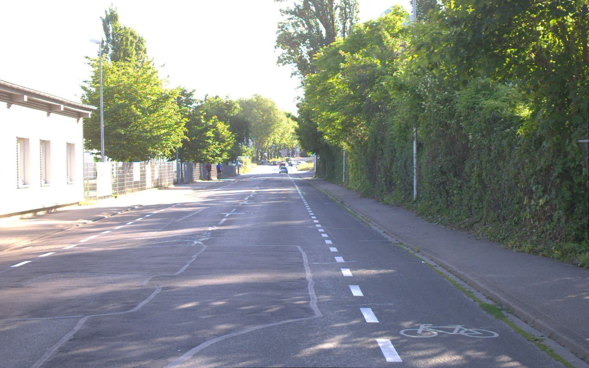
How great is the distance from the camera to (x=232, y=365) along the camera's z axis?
8.31 meters

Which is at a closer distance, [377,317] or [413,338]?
[413,338]

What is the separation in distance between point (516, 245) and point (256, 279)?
6.18 metres

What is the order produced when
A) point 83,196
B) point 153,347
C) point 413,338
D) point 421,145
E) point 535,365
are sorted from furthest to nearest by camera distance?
1. point 83,196
2. point 421,145
3. point 413,338
4. point 153,347
5. point 535,365

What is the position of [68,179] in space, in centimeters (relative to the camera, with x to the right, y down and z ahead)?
(-770, -3, 3621)

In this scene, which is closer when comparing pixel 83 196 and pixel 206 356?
pixel 206 356

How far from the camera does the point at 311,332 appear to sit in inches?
384

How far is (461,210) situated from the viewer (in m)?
26.0

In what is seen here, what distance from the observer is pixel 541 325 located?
10119mm

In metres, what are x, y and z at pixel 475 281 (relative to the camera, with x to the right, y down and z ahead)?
(2.40, 1.32, 13.83)

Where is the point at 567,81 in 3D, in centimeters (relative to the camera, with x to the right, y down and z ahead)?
(427, -152, 1636)

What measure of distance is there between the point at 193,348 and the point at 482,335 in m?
2.73

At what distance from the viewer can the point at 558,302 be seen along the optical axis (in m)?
11.5

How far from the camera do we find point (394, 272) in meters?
15.2

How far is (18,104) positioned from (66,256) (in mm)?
12063

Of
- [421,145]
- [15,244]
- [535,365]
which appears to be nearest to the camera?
[535,365]

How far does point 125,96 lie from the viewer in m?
56.3

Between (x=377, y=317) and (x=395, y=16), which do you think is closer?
(x=377, y=317)

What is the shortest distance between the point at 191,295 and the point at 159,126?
46678mm

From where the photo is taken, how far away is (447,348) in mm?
9063

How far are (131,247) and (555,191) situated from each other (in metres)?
8.08

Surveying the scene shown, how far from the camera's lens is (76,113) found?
123 ft

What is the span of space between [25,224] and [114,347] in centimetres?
2070
